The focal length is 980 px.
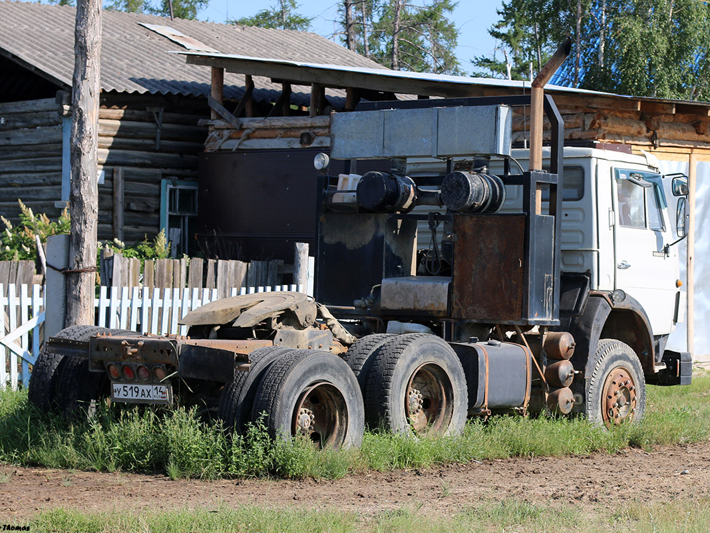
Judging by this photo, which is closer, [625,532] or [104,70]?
[625,532]

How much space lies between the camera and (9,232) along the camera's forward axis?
1623cm

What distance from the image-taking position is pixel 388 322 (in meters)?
8.90

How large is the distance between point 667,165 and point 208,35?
12806 millimetres

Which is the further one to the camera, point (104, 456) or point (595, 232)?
point (595, 232)

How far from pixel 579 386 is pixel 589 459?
3.40 ft

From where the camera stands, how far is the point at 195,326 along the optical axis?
7.99 metres

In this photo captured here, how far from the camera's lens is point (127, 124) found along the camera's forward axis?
61.3 ft

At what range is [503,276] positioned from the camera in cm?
845

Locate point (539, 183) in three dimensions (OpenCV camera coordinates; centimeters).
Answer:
(161, -72, 859)

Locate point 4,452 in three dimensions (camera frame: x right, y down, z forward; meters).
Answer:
(-2.63, 1.39, 7.37)

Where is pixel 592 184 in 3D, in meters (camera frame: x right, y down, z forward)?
(2.23, -0.77, 9.25)

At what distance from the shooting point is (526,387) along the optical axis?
8665 millimetres

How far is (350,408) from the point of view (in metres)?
7.12

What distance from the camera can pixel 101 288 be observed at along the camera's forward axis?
10.9 meters

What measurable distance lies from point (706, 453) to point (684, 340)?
604 cm

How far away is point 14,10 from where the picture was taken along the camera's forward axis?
2178cm

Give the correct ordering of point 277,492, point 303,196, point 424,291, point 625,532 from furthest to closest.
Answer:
point 303,196
point 424,291
point 277,492
point 625,532

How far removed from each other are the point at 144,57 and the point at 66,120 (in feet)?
9.56

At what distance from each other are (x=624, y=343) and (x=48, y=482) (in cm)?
573

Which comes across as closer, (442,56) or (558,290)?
(558,290)

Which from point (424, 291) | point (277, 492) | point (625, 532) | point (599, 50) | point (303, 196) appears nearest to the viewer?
point (625, 532)

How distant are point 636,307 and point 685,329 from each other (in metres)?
5.54
